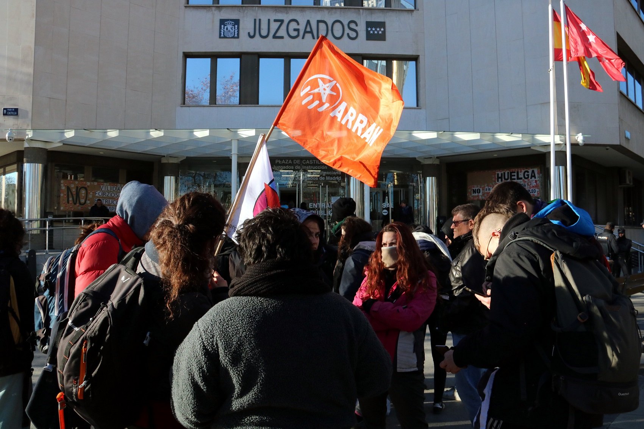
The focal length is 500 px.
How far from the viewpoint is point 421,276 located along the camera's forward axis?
12.0 feet

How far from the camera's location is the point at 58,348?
2.16 meters

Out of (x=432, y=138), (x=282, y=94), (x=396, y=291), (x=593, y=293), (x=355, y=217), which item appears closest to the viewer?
(x=593, y=293)

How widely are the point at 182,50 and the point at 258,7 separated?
3.17m

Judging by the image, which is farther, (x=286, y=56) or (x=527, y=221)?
(x=286, y=56)

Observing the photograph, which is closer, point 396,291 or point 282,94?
point 396,291

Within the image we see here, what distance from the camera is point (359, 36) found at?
18.4 metres

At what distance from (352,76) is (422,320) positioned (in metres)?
2.64

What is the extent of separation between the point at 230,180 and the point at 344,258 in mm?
14324

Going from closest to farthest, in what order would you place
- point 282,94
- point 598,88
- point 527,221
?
point 527,221
point 598,88
point 282,94

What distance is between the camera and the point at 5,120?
16016 millimetres

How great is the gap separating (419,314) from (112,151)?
16.6m

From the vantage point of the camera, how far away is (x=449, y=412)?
4941 millimetres

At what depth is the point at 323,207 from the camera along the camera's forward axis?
1881cm

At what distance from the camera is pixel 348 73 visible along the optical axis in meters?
5.02

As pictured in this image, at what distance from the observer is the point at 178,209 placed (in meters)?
2.25

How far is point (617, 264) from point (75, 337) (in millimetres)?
15757

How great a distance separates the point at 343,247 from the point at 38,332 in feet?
9.16

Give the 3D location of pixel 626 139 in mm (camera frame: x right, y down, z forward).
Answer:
(10684, -2646, 17641)

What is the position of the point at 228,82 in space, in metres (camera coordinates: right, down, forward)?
(-3.42, -4.85, 18.42)

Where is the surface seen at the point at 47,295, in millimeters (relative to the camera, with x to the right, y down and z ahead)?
(-1744, 512, 3189)

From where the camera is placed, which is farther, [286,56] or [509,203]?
[286,56]

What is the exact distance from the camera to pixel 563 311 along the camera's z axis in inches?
84.8
